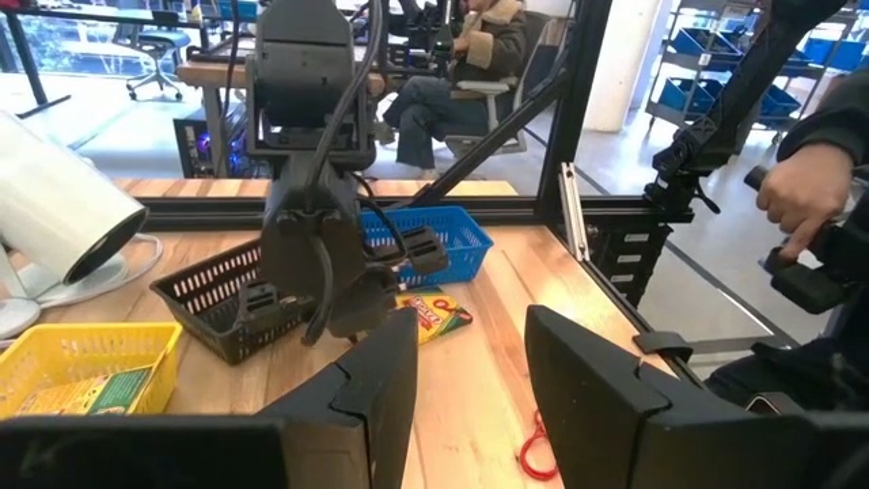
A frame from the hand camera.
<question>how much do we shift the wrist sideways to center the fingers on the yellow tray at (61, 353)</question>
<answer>Maybe 30.2 centimeters to the left.</answer>
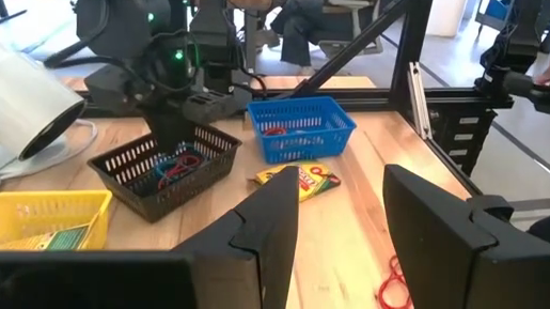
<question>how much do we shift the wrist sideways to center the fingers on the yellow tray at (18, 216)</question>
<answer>Maybe 31.6 centimeters to the left.</answer>
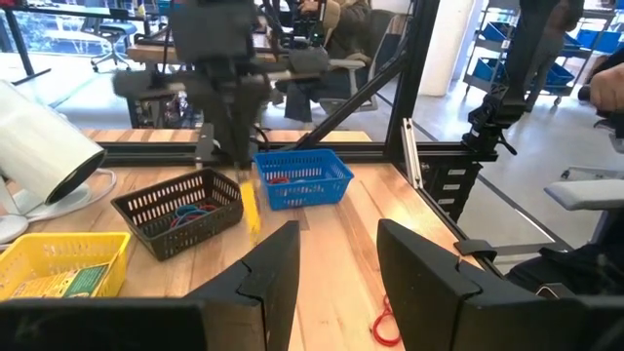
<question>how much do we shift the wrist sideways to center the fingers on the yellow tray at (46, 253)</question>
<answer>Maybe 30.2 centimeters to the left.</answer>
